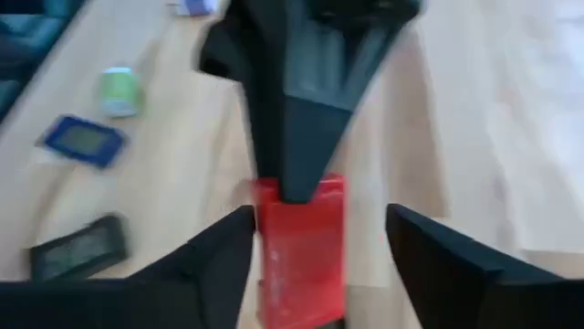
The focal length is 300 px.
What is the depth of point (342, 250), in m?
0.11
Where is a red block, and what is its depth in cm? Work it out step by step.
Pixel: (301, 228)
Endpoints: (263, 252), (342, 251)
Span in pixels = √((342 − 263)² + (252 − 251)²) = 79 px
True span ≈ 3.0 cm
Distance = focal length × true span ÷ span in pixels = 300 × 3.0 ÷ 79 = 11.4 cm
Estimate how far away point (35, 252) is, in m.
0.21
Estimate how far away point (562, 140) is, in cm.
23.2
